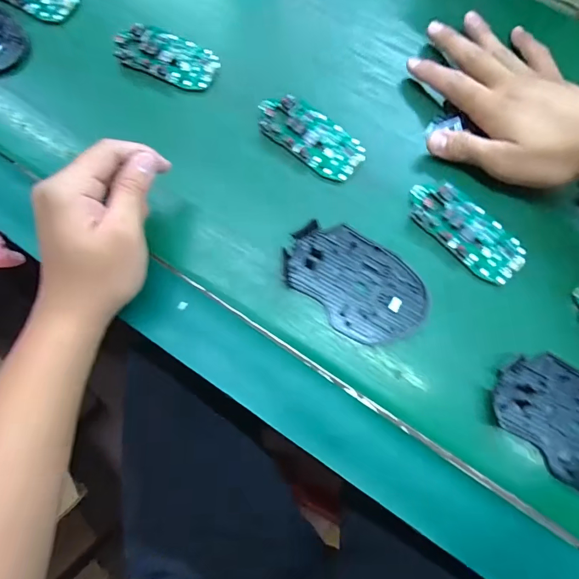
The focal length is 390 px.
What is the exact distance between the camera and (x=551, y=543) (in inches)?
10.47

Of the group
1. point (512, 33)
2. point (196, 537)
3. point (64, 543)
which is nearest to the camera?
point (512, 33)

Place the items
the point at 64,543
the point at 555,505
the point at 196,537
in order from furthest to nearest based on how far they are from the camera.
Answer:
the point at 64,543, the point at 196,537, the point at 555,505

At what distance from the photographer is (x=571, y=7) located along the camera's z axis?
1.187ft

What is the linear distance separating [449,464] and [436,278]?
137mm

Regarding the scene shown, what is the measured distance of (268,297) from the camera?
0.308 meters

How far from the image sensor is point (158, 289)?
304 millimetres

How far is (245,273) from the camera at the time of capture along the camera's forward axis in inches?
12.37

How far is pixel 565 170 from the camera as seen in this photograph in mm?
280

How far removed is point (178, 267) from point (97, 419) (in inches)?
25.35

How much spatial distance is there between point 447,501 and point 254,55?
0.408 meters

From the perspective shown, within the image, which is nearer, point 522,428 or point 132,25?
point 522,428

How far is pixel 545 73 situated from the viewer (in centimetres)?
32.5

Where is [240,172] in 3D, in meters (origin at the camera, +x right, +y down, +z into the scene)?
(-0.044, -0.104, 0.347)

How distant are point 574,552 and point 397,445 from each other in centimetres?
13.3

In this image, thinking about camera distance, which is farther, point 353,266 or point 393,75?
point 393,75

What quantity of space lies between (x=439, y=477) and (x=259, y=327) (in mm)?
169

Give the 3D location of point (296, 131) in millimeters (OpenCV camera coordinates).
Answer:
(6, -133, 331)

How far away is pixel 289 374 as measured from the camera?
291mm

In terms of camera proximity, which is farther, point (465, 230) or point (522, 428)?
point (465, 230)

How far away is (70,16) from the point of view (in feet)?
1.208

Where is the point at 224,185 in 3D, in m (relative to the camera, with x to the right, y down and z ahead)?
(-0.057, -0.091, 0.343)

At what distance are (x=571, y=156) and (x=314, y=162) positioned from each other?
186 millimetres
